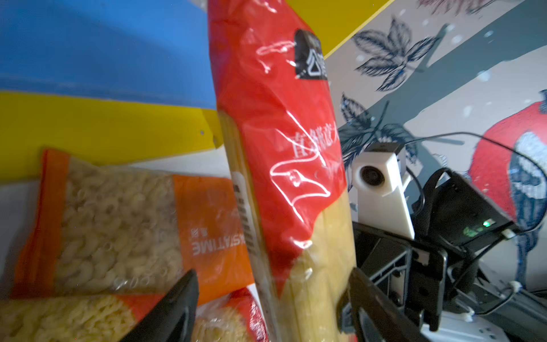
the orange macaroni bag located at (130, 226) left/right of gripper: Left.
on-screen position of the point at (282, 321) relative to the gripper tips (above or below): Below.
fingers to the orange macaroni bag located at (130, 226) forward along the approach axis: 10.1 cm.
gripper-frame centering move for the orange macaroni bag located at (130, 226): 15.3 cm left, 6.0 cm down.
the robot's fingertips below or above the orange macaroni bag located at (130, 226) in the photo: Below.
